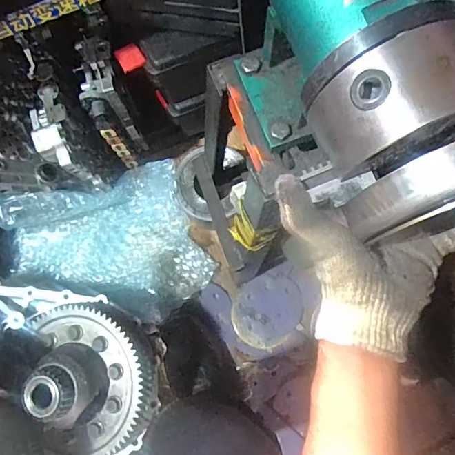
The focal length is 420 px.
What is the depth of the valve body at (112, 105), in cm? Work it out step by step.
Edges: (82, 40), (131, 168)
Actual size: about 23.9 cm
Apparent size = sqrt((131 - 82)^2 + (168 - 40)^2) = 137 px
Distance from the camera = focal length * actual size / apparent size = 420 * 23.9 / 137 = 73.3 cm
